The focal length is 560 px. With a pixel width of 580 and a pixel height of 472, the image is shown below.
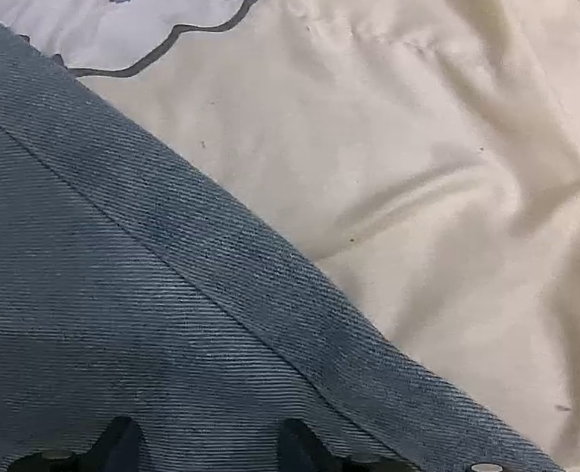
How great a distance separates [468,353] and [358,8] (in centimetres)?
10.5

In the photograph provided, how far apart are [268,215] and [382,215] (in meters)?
0.029

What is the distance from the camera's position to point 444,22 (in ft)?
0.524

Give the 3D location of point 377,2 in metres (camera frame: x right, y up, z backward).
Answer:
(0.028, 0.073, -0.163)

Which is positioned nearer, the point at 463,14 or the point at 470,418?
the point at 470,418

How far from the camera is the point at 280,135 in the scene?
0.495 feet

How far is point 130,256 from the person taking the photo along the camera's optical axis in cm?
13.8

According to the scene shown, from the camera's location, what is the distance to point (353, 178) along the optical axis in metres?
0.147

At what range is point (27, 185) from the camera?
145 millimetres

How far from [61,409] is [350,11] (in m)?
0.141

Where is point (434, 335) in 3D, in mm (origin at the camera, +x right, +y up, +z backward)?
(36, -24, -134)

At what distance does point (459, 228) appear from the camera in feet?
0.466

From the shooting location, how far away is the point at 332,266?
139 millimetres

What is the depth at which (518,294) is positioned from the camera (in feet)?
0.448

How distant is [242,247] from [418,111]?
2.48 inches

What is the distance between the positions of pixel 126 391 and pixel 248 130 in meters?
0.076

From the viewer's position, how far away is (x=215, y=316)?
133 millimetres

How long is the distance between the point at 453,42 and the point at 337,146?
51 millimetres

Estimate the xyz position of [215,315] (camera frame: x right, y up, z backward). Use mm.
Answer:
(-18, -19, -134)
